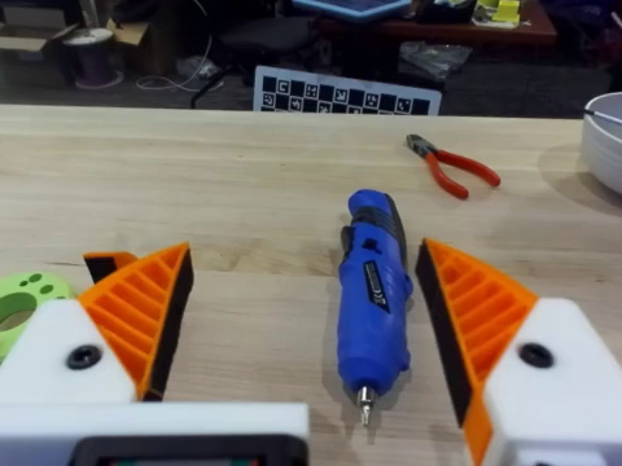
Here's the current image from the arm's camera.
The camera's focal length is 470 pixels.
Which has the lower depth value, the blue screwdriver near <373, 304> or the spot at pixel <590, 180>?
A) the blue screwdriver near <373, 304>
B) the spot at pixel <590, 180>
A
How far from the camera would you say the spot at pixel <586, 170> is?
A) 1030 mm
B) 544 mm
B
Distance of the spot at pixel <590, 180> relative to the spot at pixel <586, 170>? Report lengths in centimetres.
2.2 cm
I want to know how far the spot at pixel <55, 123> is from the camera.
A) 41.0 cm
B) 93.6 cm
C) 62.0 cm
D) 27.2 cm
C
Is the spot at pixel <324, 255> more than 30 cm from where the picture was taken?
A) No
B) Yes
B
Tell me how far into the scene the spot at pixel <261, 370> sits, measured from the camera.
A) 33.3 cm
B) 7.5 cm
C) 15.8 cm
A
